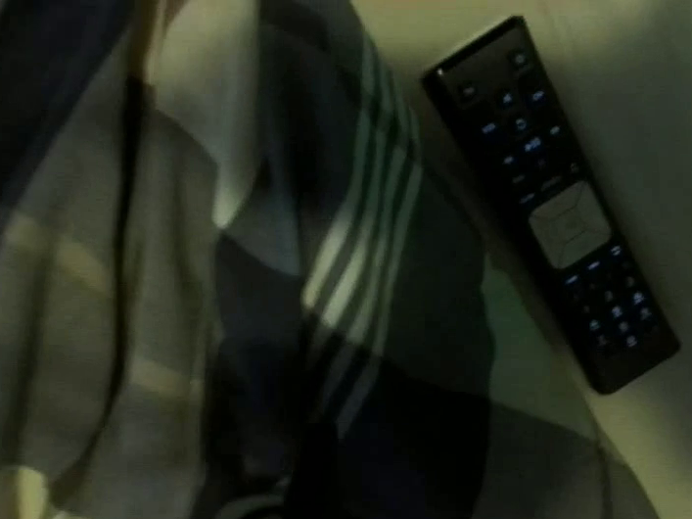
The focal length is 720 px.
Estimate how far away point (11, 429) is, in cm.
23.9
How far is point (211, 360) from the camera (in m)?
0.249
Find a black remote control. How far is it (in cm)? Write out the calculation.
Position in the image: (556, 211)
Endpoints: (469, 44), (636, 377)
Size in the image = √((636 − 469)² + (377 − 44)²) = 373 px
True size ≈ 18.5 cm
Depth = focal length × true size ÷ size in the image = 720 × 18.5 ÷ 373 = 35.7 cm
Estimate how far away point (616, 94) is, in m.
0.342
